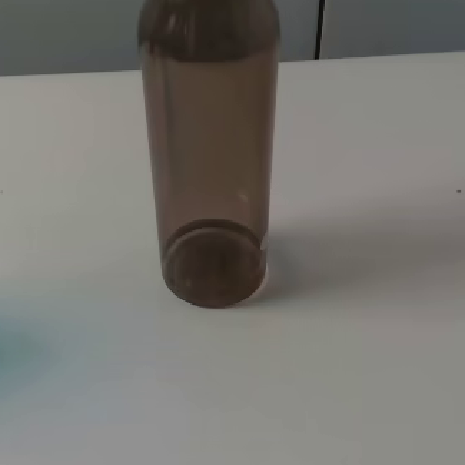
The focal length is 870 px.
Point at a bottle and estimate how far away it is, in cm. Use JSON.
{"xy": [209, 36], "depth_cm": 37.8}
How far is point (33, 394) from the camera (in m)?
0.470
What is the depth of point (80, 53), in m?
0.818
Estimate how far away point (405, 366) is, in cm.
48.0
